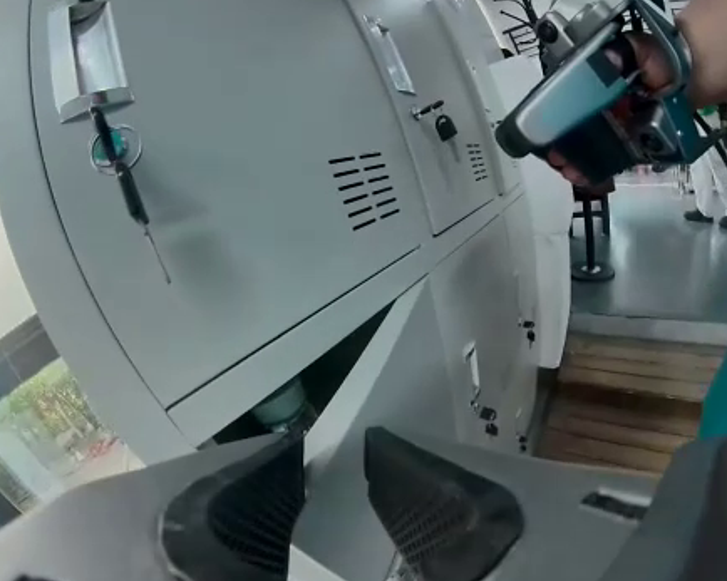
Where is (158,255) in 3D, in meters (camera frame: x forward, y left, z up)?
(0.105, 0.105, 0.020)

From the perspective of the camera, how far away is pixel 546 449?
0.734 m

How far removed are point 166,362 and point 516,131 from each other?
228 mm

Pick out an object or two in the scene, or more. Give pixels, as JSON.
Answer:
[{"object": "door", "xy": [421, 369]}]

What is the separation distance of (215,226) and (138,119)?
7.8 cm

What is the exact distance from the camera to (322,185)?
0.588 feet

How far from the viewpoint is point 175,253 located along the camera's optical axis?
11.1 cm

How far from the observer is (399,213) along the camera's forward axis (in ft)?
0.798

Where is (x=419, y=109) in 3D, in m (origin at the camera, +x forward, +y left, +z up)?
(0.276, -0.073, 0.222)

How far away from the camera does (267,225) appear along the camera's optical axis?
0.490 feet

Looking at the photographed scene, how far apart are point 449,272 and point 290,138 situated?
0.237 m

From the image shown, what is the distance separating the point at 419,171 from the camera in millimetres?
269

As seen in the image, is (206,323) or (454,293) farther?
(454,293)

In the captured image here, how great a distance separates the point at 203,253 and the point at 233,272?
2.0cm

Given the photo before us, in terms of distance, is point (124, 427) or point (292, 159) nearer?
point (124, 427)

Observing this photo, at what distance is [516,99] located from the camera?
0.540 meters

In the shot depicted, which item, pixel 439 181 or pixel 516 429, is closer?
pixel 439 181

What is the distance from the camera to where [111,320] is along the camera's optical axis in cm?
8.8
